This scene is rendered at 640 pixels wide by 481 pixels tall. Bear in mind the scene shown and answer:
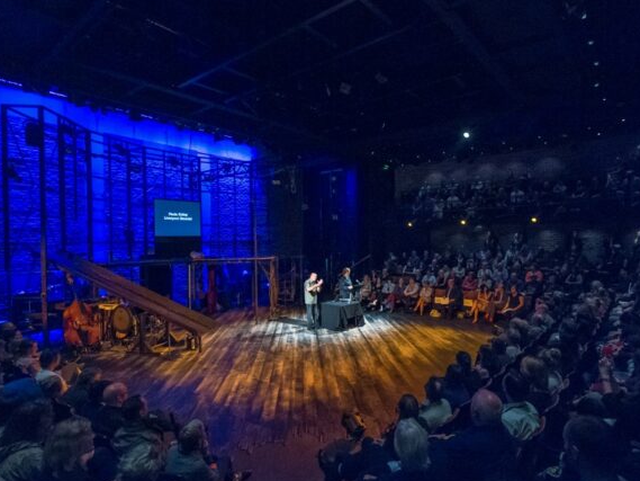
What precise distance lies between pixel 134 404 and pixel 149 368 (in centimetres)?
504

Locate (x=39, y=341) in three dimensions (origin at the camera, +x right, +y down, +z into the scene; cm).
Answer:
(-706, 259, 973)

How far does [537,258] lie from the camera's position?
40.8 feet

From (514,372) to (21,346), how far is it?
6.11m

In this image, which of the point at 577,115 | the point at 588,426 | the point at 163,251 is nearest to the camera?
the point at 588,426

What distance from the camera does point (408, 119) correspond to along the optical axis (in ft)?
42.7

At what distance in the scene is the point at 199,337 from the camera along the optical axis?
27.0ft

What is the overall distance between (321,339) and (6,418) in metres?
6.72

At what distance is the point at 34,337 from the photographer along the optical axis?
32.5ft

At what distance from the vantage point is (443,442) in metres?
2.44

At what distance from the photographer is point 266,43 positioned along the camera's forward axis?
8.03m

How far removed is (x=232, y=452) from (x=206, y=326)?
456cm

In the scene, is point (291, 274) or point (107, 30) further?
point (291, 274)

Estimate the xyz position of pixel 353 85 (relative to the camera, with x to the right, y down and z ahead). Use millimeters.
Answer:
(1010, -4412, 10466)

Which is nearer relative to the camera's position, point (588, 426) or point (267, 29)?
point (588, 426)

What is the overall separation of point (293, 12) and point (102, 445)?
7.52 metres

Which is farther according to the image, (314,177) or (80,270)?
(314,177)

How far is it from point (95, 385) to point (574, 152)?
615 inches

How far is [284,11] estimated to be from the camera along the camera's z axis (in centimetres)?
725

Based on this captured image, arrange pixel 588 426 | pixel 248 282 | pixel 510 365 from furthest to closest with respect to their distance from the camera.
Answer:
1. pixel 248 282
2. pixel 510 365
3. pixel 588 426

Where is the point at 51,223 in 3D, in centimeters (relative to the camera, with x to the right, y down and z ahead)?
(-744, -45, 1077)

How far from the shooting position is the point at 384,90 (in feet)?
35.4

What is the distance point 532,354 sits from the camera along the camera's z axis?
13.8ft
